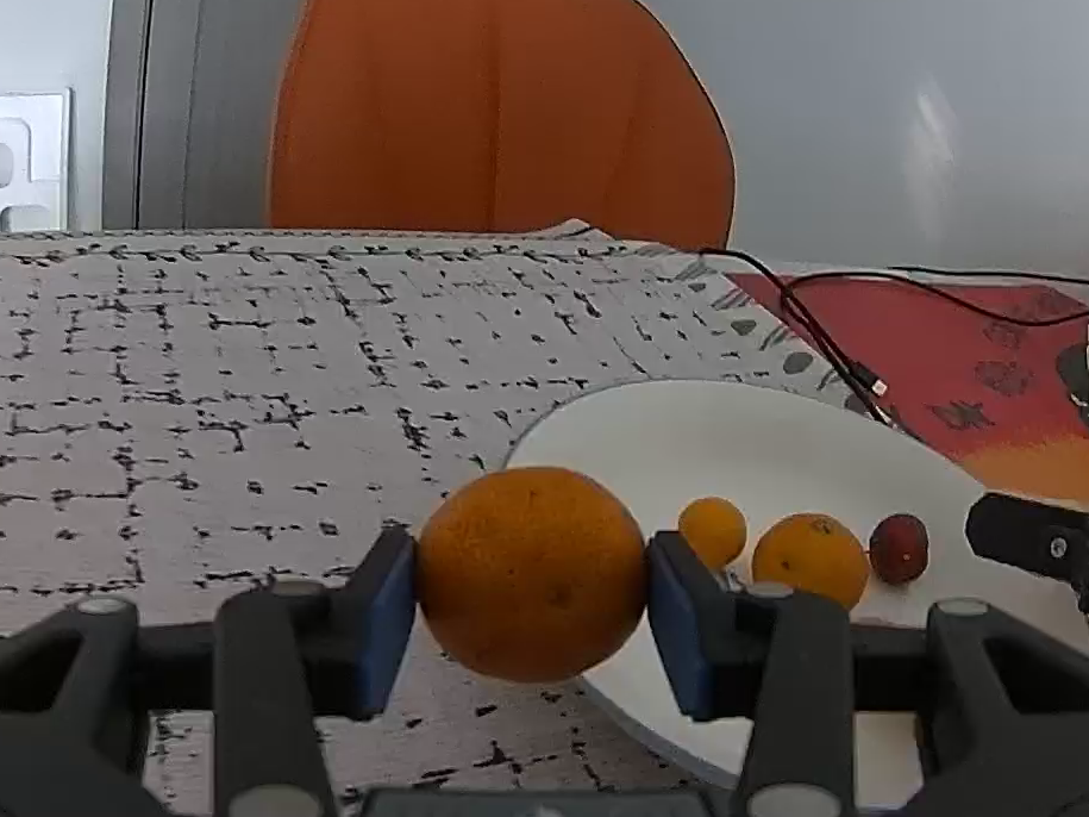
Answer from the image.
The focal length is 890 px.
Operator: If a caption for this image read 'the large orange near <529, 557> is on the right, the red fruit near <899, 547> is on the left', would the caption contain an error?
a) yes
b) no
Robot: a)
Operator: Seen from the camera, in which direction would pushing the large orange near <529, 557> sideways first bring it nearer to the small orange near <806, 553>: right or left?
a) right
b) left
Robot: a)
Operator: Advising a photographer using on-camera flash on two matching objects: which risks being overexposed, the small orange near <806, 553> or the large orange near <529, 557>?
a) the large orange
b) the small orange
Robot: a)
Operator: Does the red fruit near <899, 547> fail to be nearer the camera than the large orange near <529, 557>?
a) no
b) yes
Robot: b)
